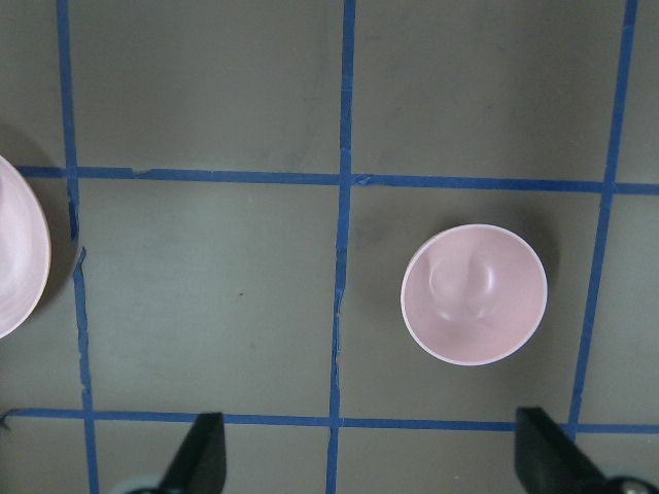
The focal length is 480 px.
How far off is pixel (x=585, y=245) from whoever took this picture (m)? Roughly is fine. 0.44
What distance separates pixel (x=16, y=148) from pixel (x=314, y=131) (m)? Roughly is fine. 0.27
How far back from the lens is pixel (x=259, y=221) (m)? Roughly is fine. 0.44
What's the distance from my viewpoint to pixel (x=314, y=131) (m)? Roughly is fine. 0.42
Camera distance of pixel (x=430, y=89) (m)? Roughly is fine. 0.41
